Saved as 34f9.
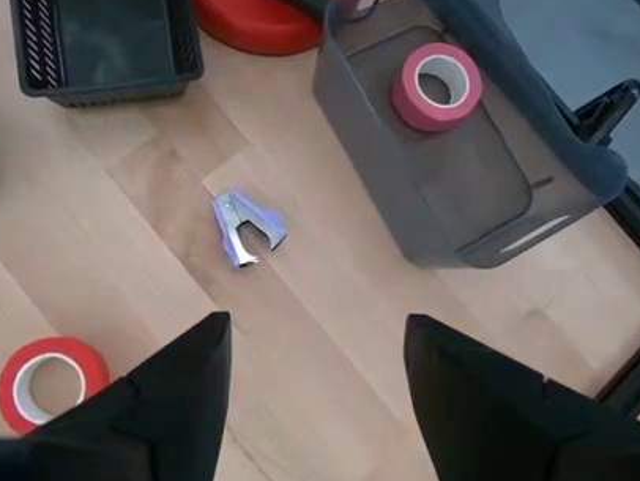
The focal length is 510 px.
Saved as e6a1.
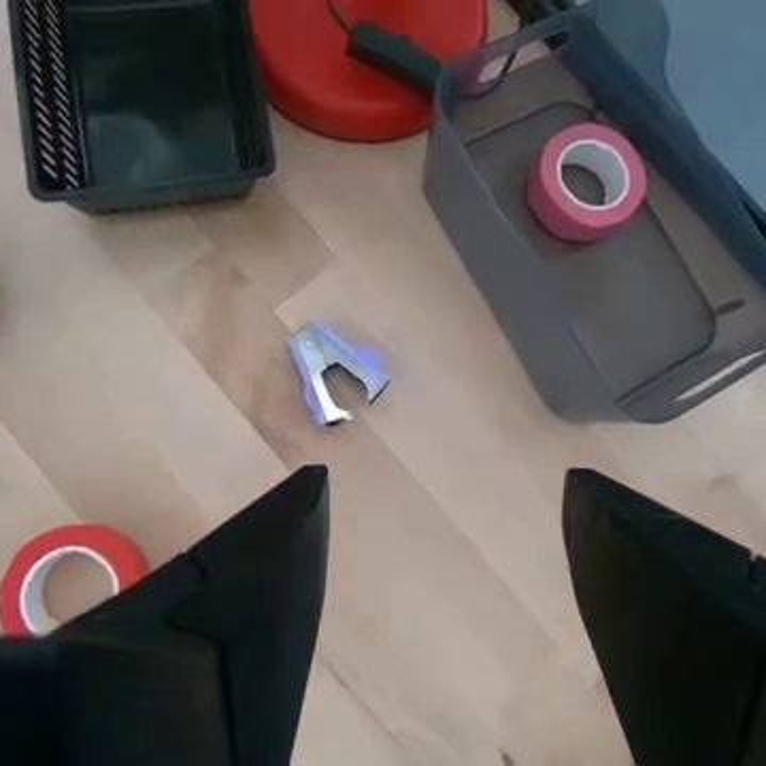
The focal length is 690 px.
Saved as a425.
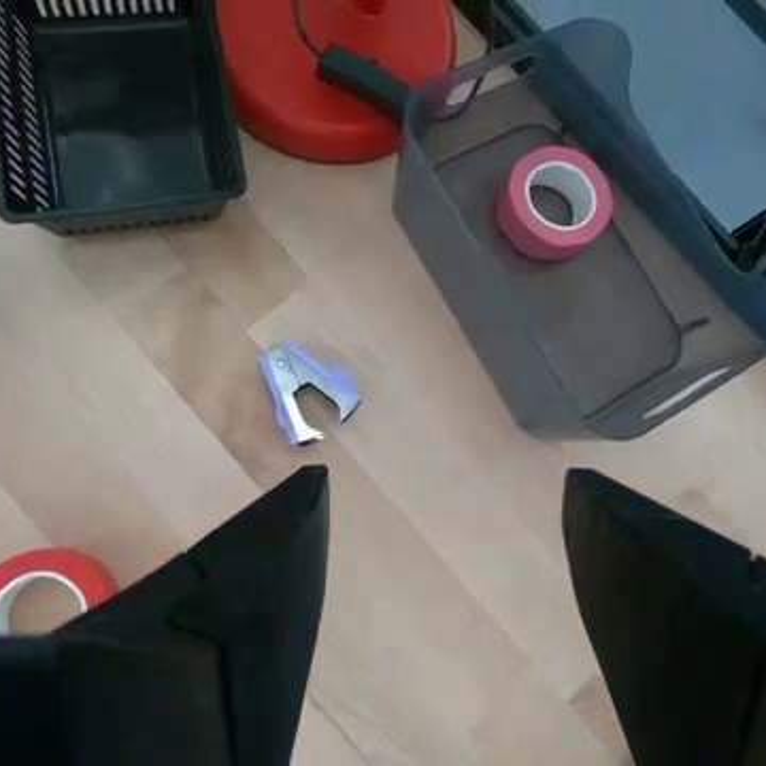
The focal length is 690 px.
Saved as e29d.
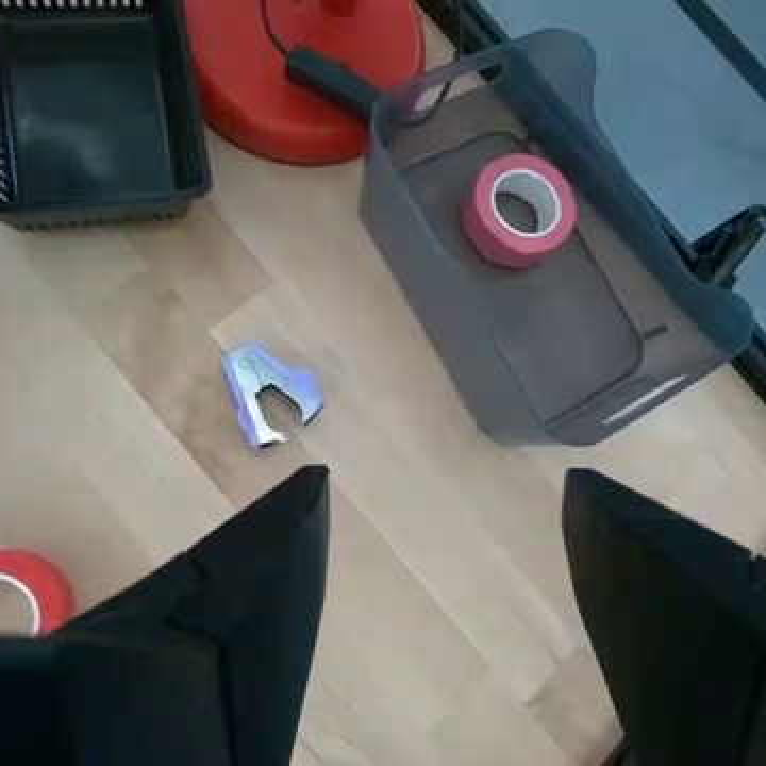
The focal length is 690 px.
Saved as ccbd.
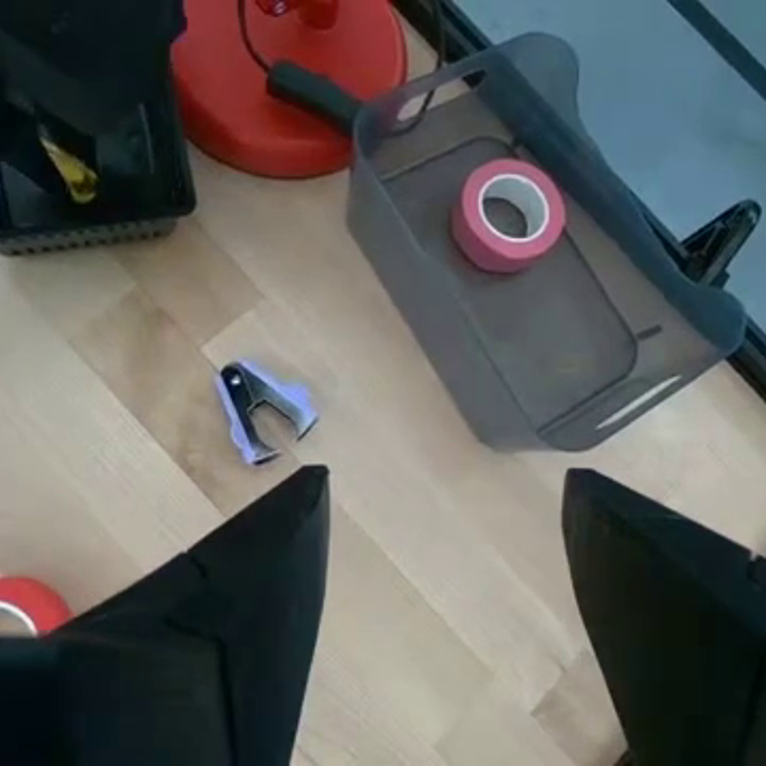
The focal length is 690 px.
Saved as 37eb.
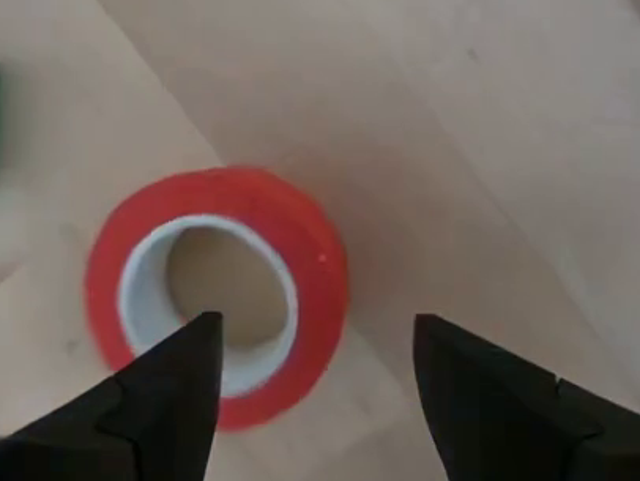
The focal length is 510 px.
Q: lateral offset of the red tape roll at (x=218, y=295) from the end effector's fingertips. Left: 27 millimetres.
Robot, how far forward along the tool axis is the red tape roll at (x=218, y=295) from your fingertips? 34 millimetres.
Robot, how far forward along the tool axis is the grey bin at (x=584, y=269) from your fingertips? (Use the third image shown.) 320 millimetres.
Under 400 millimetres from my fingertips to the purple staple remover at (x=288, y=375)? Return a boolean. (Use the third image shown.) True
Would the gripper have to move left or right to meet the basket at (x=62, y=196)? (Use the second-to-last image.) Left.
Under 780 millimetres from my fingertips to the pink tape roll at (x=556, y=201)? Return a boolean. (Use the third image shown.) True
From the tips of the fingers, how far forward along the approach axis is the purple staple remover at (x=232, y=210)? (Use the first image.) 249 millimetres.
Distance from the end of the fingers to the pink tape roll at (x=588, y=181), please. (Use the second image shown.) 341 millimetres.
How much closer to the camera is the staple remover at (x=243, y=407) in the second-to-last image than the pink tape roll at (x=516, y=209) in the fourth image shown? 58 millimetres.
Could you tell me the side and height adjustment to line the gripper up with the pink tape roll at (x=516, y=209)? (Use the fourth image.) Right: 65 millimetres; up: 5 millimetres.
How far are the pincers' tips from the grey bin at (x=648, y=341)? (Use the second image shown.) 329 millimetres.
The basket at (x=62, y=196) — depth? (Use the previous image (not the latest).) 364 millimetres.
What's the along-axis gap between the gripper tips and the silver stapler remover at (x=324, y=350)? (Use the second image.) 247 millimetres.
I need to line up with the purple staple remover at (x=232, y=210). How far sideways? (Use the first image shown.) Left: 41 millimetres.
